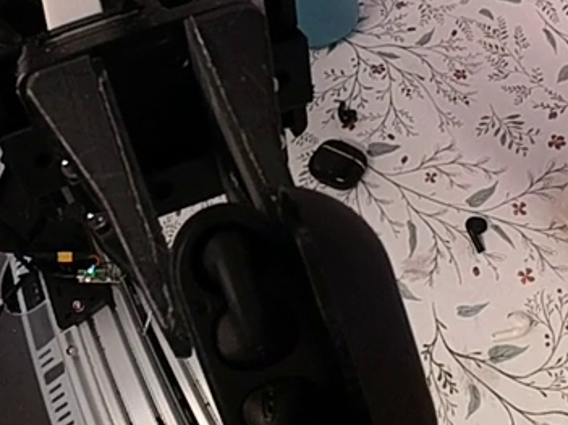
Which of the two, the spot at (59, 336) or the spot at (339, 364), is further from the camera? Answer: spot at (59, 336)
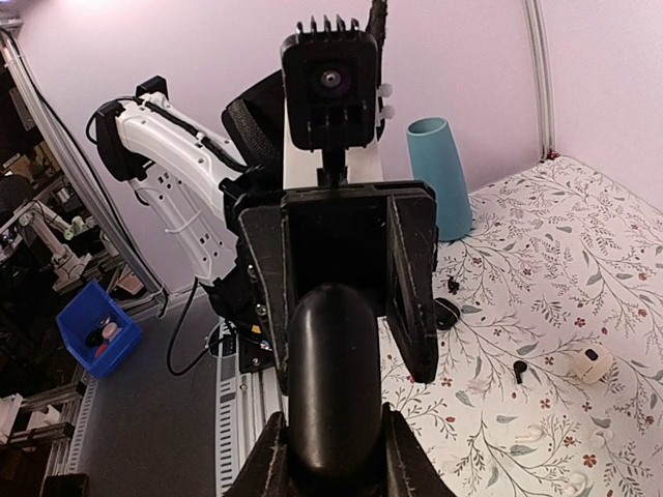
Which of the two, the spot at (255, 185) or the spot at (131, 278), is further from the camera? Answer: spot at (131, 278)
